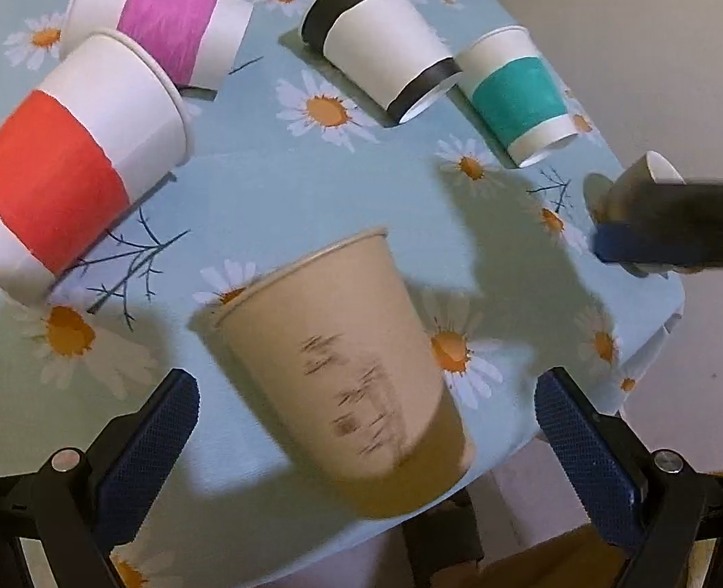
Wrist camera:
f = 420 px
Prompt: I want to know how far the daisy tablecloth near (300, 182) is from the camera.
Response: Approximately 21.2 centimetres.

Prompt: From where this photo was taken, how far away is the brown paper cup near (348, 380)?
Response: Approximately 12.8 centimetres.

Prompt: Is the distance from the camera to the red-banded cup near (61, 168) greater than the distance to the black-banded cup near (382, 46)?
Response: No.

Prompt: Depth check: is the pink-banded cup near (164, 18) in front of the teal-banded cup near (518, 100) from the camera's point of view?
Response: Yes.

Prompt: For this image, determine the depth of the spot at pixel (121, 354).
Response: Approximately 14.7 centimetres.

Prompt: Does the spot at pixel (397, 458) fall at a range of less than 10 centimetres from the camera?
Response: No.

